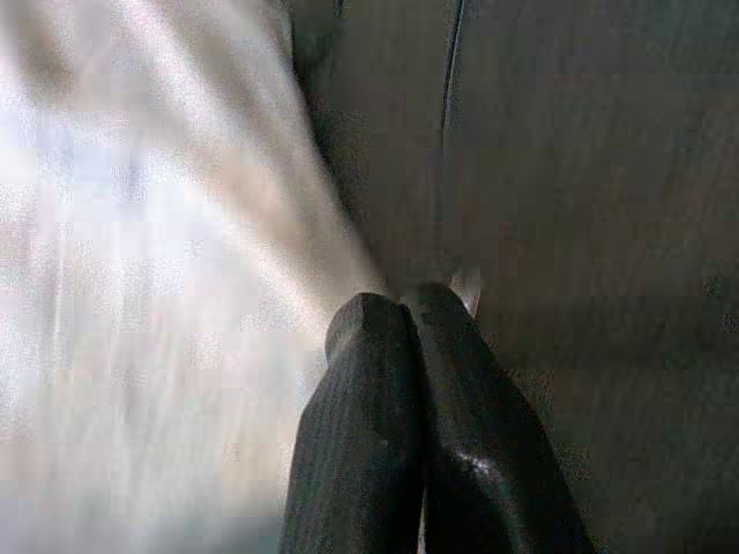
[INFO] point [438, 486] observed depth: 2.4 in
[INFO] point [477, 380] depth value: 2.5 in
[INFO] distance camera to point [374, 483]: 2.1 in
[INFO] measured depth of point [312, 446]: 2.4 in
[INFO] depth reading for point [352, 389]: 2.5 in
